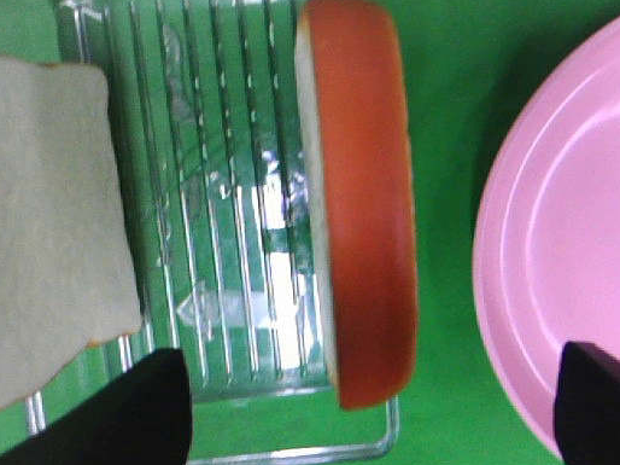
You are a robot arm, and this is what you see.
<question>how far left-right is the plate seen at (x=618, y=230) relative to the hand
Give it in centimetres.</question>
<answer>The left/right displacement of the plate relative to the tool tip is 10.6cm right.</answer>
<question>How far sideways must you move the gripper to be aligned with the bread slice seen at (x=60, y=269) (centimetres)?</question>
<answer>To line the gripper up with the bread slice seen at (x=60, y=269), it needs to move 10.4cm left.</answer>
